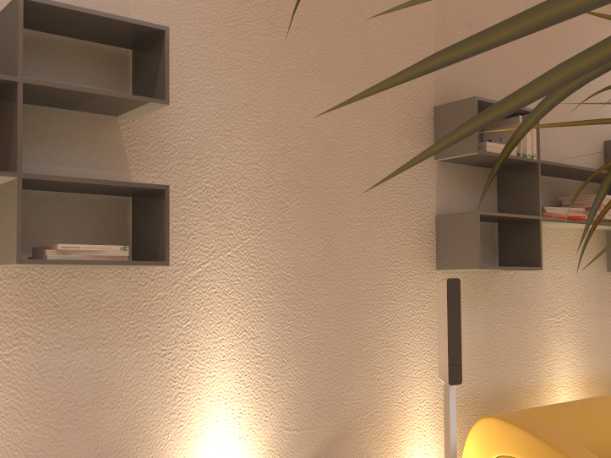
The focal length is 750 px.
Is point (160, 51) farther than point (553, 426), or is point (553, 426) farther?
point (553, 426)

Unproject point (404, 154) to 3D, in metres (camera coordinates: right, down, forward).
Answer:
(0.46, -0.35, 3.50)

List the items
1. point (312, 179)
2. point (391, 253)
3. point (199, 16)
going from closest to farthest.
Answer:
point (199, 16) → point (312, 179) → point (391, 253)

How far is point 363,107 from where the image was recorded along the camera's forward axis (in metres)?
3.36

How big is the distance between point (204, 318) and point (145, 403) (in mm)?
380

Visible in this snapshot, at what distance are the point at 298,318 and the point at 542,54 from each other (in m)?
2.24

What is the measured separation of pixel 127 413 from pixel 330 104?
153 centimetres

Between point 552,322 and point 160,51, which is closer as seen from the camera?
point 160,51

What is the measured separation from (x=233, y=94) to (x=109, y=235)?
0.77m

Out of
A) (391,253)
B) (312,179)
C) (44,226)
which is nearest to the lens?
(44,226)

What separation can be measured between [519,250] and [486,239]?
0.56ft

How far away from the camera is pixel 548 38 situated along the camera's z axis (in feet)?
14.1

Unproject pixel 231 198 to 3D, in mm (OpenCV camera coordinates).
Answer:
(-284, -119, 2894)

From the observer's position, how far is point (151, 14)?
8.96 feet

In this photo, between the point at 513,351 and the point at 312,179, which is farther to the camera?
the point at 513,351

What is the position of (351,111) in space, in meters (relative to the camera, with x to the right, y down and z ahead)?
(0.20, -0.51, 3.32)

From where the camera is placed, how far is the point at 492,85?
3944 mm

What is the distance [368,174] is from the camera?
3.35 m

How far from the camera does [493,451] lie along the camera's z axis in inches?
129

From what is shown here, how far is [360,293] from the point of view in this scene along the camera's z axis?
328 centimetres

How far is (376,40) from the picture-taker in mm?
3437

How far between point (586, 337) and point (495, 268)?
1233mm

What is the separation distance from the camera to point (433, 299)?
356 cm
